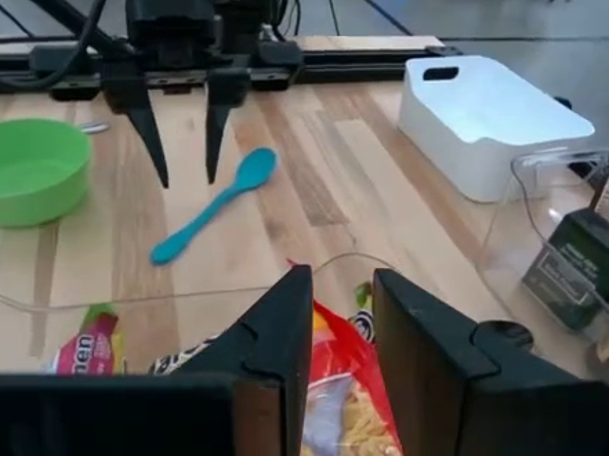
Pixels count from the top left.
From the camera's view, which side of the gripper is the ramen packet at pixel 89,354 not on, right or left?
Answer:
right
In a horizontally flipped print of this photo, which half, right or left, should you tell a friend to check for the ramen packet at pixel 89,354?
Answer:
right
